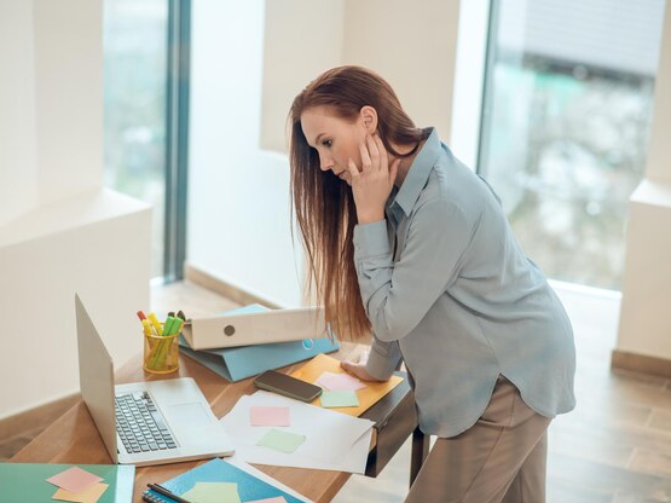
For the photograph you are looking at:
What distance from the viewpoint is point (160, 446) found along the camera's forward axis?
2095 mm

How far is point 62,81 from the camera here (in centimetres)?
375

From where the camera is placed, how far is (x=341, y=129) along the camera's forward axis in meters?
2.04

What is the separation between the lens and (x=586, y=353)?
4.69 metres

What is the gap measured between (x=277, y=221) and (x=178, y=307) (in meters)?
0.69

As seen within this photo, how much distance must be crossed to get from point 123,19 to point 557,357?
3.43m

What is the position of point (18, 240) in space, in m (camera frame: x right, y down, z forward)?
(-1.09, -0.04, 3.54)

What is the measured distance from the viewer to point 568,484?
3.56 metres

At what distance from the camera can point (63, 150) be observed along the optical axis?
3834 mm

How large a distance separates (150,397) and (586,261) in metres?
3.53

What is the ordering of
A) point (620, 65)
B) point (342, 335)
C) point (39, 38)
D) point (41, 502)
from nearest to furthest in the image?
point (41, 502), point (342, 335), point (39, 38), point (620, 65)

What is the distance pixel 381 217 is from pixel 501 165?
11.2ft

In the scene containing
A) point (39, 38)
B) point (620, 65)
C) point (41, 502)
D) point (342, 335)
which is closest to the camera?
point (41, 502)

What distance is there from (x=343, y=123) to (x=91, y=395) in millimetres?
783

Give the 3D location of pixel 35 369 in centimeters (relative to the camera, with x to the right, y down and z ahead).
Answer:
(-108, 43, 370)

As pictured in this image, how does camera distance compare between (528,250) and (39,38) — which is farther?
(528,250)

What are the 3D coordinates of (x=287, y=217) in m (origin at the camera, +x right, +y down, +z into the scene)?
(-0.22, -0.16, 4.77)

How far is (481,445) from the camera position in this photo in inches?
82.1

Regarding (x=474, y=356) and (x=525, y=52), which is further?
(x=525, y=52)

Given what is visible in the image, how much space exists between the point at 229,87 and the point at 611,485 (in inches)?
102

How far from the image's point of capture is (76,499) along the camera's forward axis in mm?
1890

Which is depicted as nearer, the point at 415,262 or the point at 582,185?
the point at 415,262

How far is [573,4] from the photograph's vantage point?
500 centimetres
